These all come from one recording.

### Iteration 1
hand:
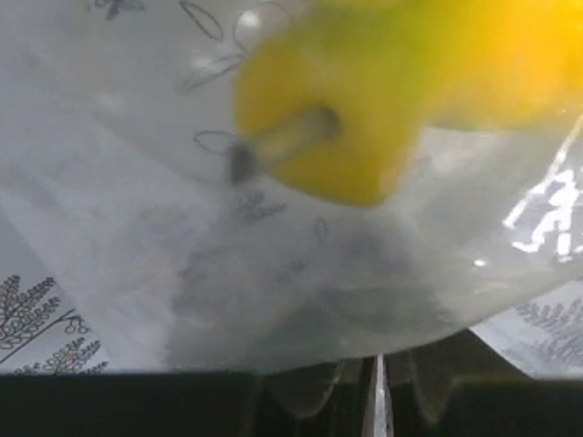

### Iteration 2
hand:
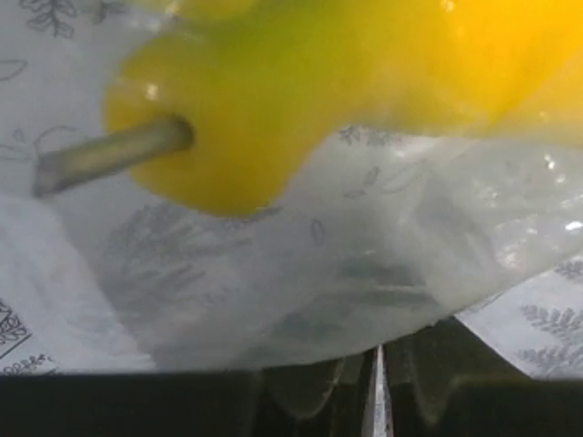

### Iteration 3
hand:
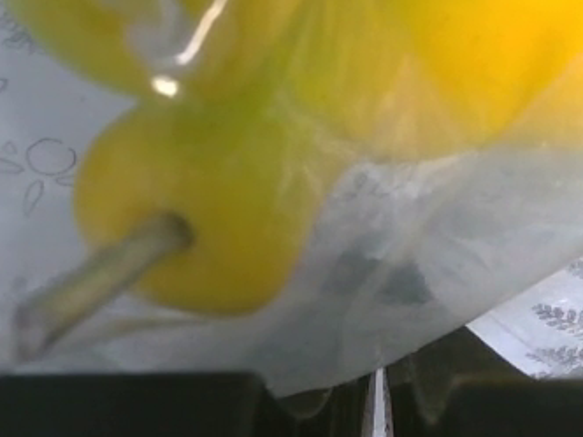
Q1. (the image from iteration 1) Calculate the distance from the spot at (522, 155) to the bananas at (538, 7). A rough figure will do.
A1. 0.04m.

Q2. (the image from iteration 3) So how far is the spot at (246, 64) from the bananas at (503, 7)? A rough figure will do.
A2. 0.04m.

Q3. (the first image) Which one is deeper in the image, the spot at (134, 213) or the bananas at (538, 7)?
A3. The spot at (134, 213).

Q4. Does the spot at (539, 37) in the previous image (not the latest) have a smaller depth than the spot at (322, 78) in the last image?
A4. Yes.

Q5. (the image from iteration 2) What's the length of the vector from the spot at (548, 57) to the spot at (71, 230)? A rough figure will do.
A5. 0.09m.

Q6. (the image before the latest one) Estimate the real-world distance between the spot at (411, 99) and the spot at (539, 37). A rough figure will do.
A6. 0.02m.

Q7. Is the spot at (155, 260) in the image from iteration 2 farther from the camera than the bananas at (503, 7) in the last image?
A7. Yes.

